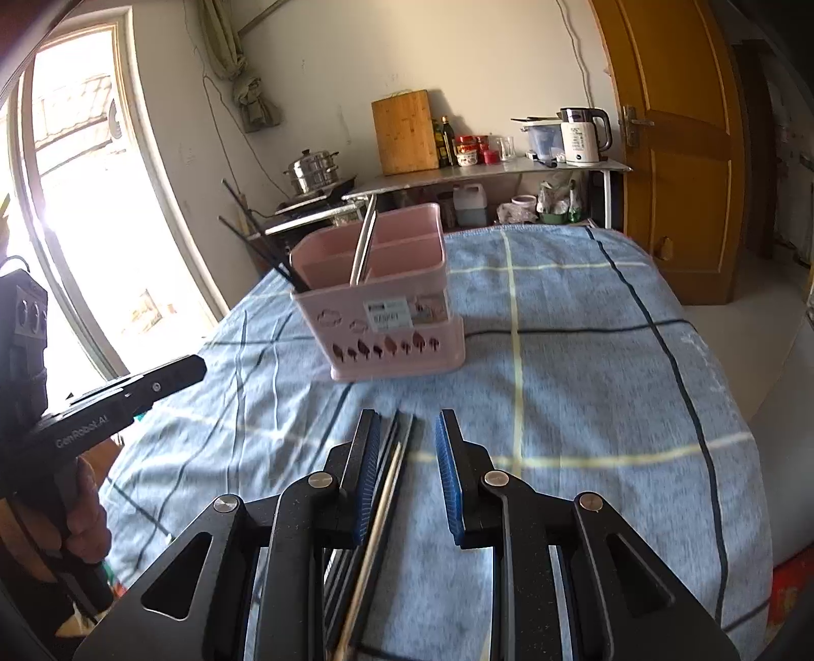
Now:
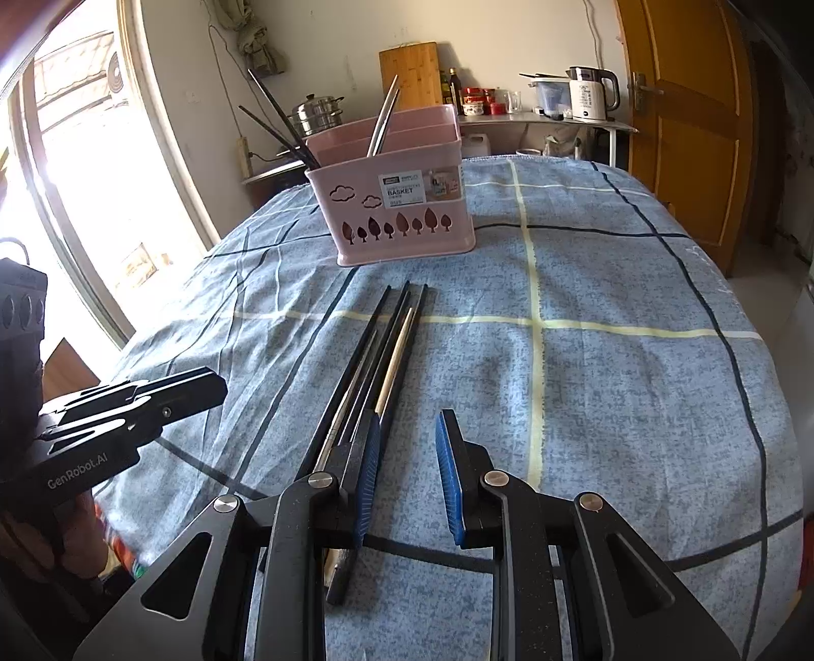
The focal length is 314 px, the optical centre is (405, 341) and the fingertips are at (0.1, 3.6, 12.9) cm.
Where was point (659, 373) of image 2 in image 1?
[632, 506]
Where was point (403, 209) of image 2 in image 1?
[391, 332]
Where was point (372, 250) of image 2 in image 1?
[363, 368]
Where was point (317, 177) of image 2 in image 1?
[302, 302]
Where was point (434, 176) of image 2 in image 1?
[419, 302]
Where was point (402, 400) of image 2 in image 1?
[391, 540]
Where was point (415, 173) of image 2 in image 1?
[400, 300]
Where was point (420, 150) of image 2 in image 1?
[404, 278]
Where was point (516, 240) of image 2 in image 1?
[505, 354]
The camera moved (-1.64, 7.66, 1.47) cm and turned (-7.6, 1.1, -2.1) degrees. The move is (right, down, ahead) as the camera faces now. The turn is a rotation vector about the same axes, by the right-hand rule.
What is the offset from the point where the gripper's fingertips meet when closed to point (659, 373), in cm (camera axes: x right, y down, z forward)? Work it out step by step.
Same point in image 1: (632, 506)
Lens distortion: too large to triangulate
Depth by eye ≈ 15.1 cm
Right of the camera ≈ 16.3 cm
Down from the camera ≈ 2.1 cm
From the fingertips = (right, down, depth) - fingertips = (16.3, 2.1, 15.1) - (0.1, 3.6, 12.9) = (16.2, -1.5, 2.2) cm
Between the fingers? no
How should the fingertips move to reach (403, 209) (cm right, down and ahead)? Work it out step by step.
Same point in image 1: (391, 332)
Lens distortion: too large to triangulate
Depth by eye ≈ 27.5 cm
Right of the camera ≈ -0.2 cm
Down from the camera ≈ -12.4 cm
From the fingertips = (right, down, depth) - fingertips = (-0.2, -12.4, 27.5) - (0.1, 3.6, 12.9) = (-0.3, -16.0, 14.6) cm
Between the fingers? no
